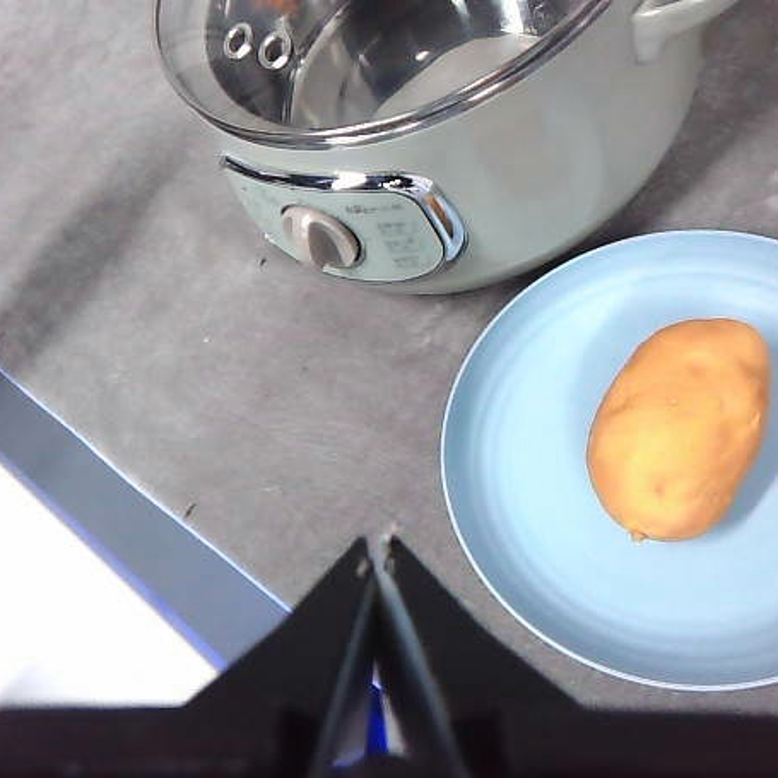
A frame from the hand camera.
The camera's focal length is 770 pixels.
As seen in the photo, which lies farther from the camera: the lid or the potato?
The lid.
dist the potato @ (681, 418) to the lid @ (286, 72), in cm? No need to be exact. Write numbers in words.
Twenty-nine centimetres.
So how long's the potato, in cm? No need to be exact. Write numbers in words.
Nine centimetres.
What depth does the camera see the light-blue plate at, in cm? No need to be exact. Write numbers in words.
Thirty-one centimetres.
